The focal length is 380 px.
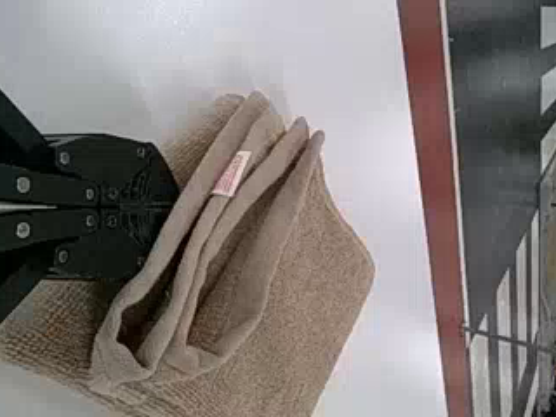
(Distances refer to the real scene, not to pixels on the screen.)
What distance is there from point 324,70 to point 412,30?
2209mm

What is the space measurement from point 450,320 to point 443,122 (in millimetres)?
1578

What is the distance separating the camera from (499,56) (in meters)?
3.588

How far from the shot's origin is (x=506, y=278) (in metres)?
4.296

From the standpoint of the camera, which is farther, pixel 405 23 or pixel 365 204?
pixel 405 23

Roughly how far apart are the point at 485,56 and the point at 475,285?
210.0cm

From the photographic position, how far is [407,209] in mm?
452

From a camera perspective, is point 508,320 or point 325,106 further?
point 508,320

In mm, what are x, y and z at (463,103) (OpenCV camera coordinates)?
(1469, -835, 2875)

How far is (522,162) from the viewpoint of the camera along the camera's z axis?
4615 millimetres

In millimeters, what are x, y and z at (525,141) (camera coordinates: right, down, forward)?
(3270, -884, 4718)

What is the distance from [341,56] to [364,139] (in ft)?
0.275

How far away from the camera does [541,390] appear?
669.8cm

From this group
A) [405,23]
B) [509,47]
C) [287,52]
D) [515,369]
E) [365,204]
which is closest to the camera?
[287,52]

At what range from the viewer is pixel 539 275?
5.827 meters

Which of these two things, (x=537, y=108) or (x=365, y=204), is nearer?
(x=365, y=204)

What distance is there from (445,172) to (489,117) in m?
1.255

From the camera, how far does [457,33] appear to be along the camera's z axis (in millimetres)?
2708

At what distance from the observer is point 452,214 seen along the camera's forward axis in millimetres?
2838

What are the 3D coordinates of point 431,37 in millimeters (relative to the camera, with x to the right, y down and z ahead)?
(1003, -1117, 2372)

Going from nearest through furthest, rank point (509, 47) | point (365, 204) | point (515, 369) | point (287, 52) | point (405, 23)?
point (287, 52) → point (365, 204) → point (405, 23) → point (509, 47) → point (515, 369)

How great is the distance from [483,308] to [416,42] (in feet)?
9.138

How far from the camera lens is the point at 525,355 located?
5533mm
